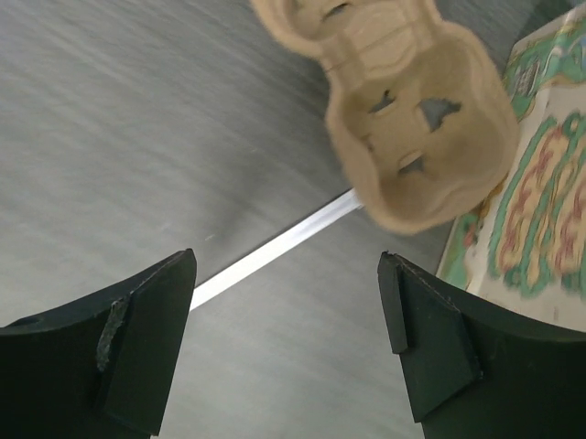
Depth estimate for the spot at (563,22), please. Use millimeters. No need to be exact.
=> 207 mm.
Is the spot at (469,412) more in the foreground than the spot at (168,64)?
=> Yes.
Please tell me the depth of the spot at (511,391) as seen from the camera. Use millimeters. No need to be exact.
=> 63 mm.
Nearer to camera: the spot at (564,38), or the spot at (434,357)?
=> The spot at (434,357).
